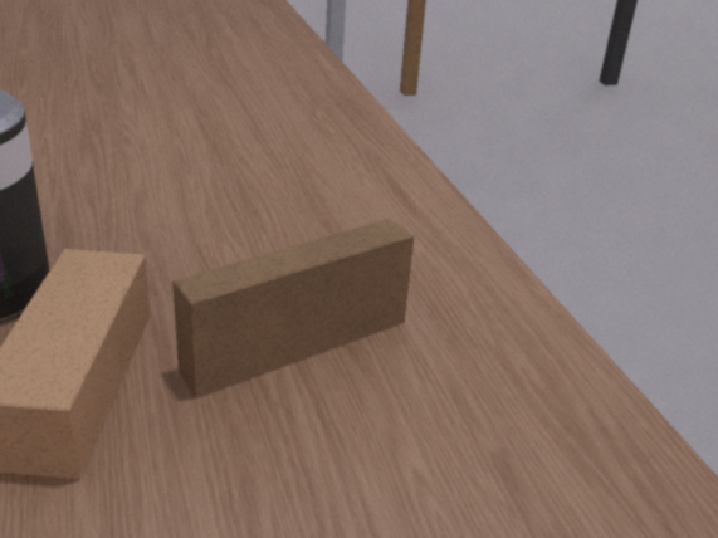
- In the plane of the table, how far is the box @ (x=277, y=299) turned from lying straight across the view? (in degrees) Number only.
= 34
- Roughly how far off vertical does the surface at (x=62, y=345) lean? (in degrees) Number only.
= 90
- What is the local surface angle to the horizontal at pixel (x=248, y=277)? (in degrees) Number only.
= 1
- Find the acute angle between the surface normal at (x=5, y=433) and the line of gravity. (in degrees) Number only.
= 90
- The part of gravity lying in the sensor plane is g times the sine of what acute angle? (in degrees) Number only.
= 57
